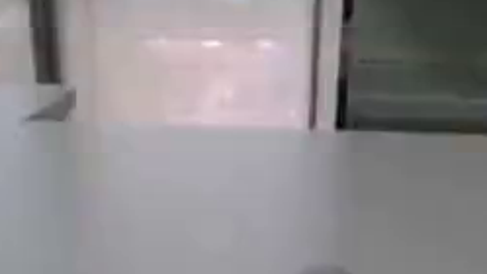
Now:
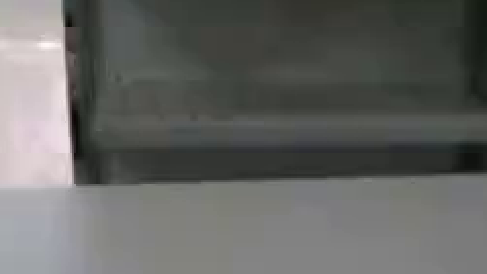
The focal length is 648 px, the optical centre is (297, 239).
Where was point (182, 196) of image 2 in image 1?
out of view
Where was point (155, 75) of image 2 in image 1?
[381, 55]
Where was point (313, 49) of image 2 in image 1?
out of view
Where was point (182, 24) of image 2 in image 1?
[413, 5]
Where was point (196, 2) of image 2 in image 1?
out of view
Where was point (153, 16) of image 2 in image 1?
out of view
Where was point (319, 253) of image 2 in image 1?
out of view
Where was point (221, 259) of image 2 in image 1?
out of view
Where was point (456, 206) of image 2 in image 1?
out of view
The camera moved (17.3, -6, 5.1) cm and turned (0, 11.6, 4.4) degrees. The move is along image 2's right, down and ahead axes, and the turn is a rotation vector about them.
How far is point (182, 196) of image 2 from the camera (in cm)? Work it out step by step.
Same point in image 1: out of view, so can't triangulate
Depth ≈ 57.1 cm
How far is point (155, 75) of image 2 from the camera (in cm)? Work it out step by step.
Same point in image 1: (381, 55)
Lens distortion: small
Without the rotation = (381, 55) rotated by (0, -11.6, -4.4) degrees = (235, 55)
Shift in x = 235 - 155 = 80 px
Pixels from centre = 235 - 297 = -62 px
Depth = (focal length * move right - pixels from centre * move ahead) / shift = (648 * 17.3 - (-62) * 5.1) / 80 = (11210.4 - (-316.2)) / 80 = 11526.6 / 80 = 144.1 cm
